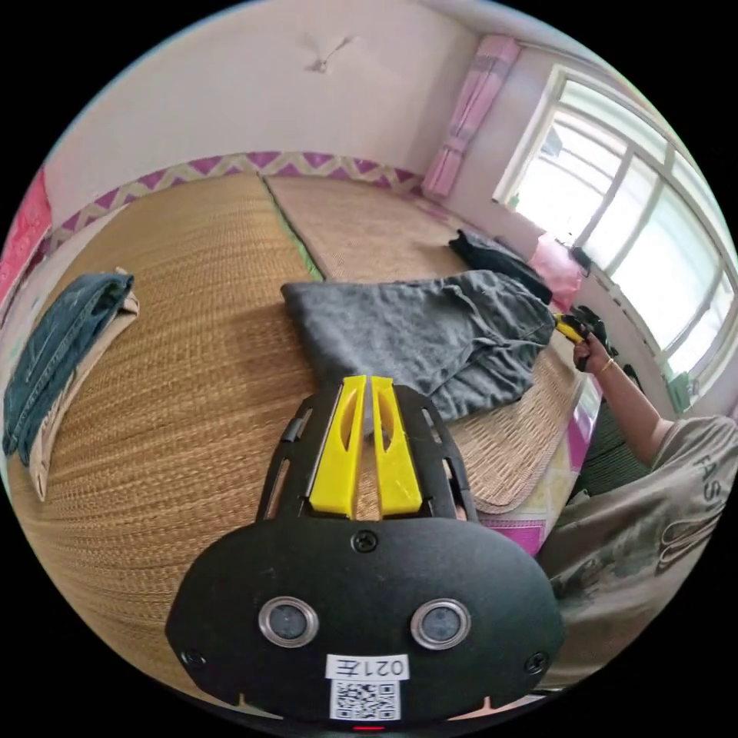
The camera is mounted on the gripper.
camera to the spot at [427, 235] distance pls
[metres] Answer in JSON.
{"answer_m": 1.045}
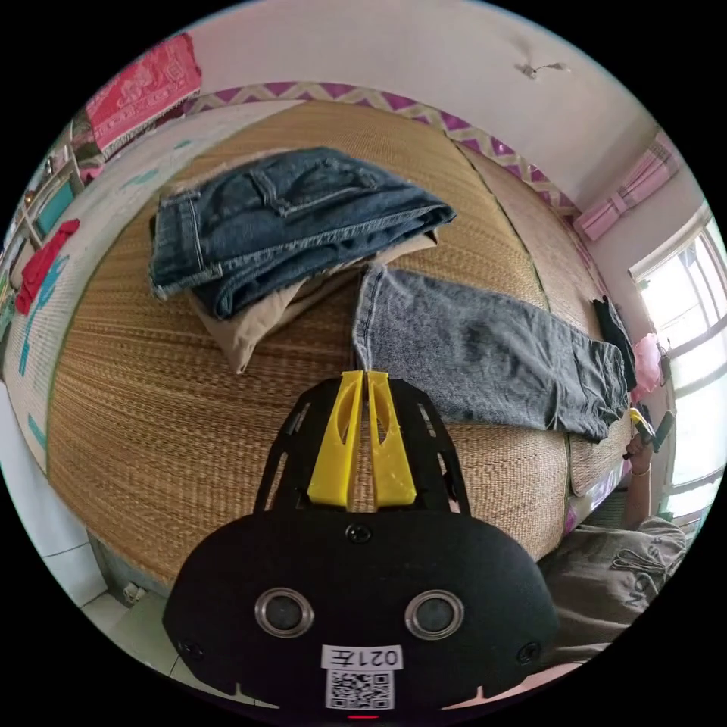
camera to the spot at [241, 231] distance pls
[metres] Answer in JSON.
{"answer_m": 0.201}
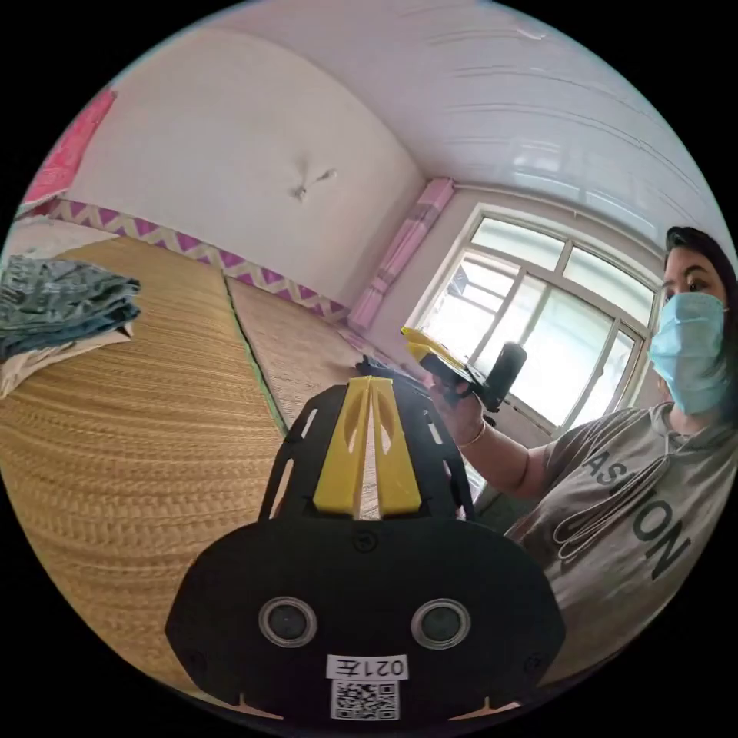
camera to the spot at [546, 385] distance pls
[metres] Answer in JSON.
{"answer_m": 1.904}
